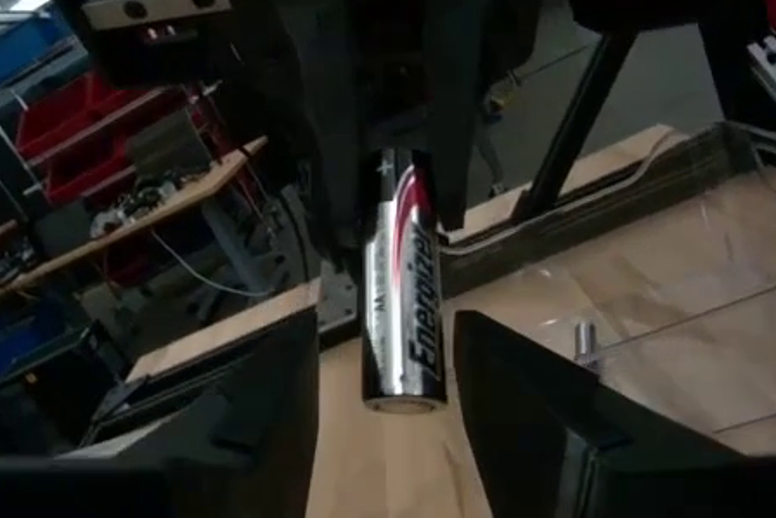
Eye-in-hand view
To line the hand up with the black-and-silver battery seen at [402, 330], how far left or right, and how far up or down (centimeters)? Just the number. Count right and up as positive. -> (0.3, 0.9)
